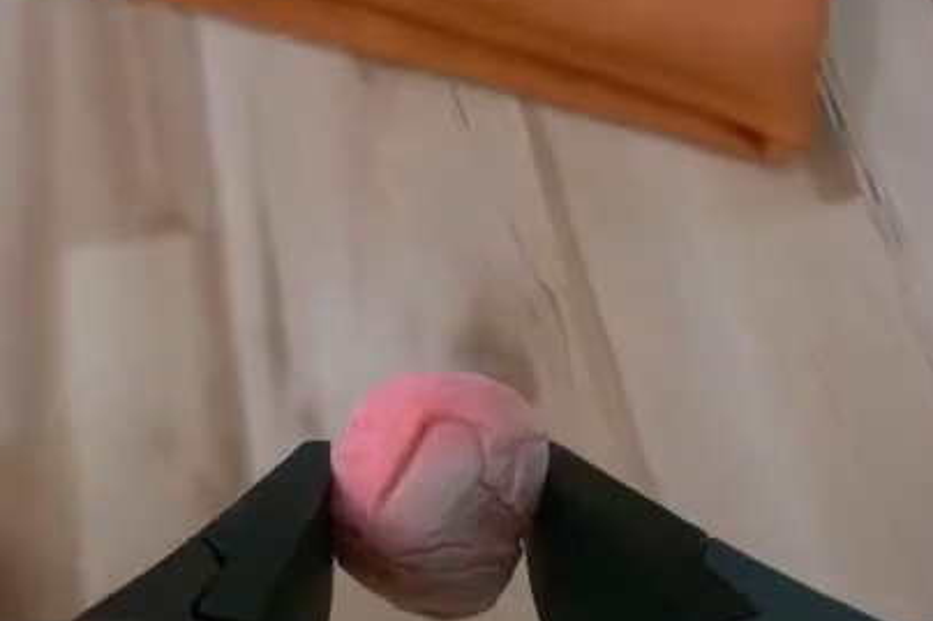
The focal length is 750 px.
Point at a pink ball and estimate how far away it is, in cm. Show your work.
Location: (435, 490)
Edges: (392, 604), (469, 372)
Apparent size = √((469 − 392)² + (604 − 372)²) = 244 px
True size ≈ 3.0 cm
Distance from the camera = focal length × true size ÷ apparent size = 750 × 3.0 ÷ 244 = 9.2 cm
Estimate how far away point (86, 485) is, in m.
0.182
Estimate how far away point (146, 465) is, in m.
0.184
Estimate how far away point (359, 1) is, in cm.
21.9
